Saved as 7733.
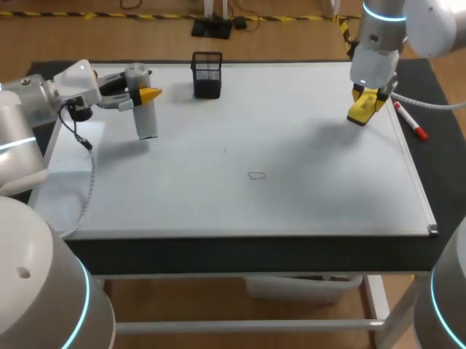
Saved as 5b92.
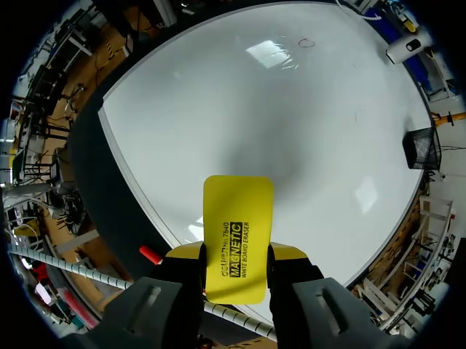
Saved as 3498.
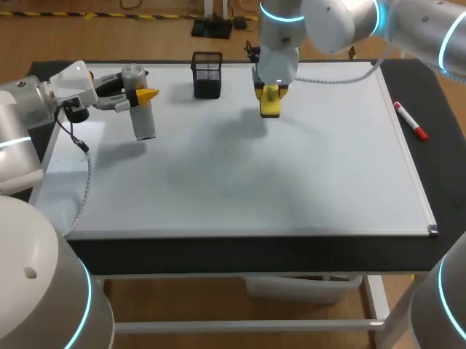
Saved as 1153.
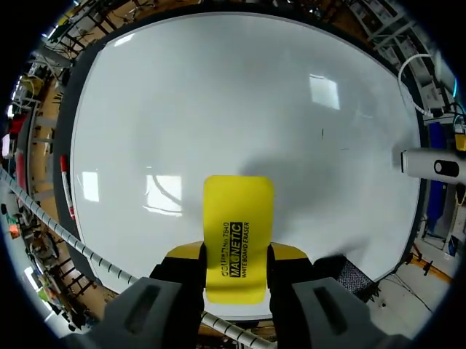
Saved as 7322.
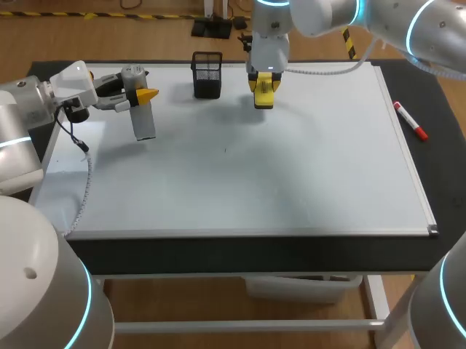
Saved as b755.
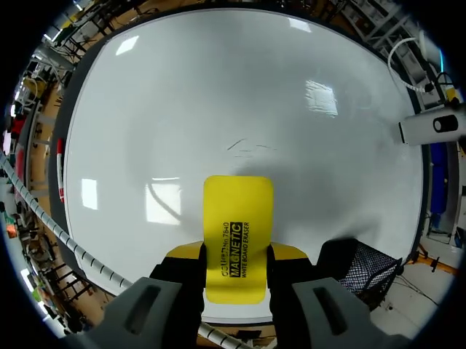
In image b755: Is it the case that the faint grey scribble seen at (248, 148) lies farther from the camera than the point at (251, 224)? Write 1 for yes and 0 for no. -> 1
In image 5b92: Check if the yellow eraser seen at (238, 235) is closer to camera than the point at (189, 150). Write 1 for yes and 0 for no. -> 1
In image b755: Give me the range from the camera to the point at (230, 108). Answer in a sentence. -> It's about 16.6 centimetres away.
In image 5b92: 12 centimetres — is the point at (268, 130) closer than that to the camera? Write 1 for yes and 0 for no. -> 0
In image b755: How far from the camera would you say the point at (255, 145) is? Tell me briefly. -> 16.7 centimetres or so.
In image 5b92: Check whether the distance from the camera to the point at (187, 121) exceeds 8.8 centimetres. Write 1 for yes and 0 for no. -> 1
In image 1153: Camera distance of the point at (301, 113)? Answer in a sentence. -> It's roughly 17.6 centimetres from the lens.
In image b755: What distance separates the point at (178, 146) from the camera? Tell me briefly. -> Estimated at 16.5 centimetres.
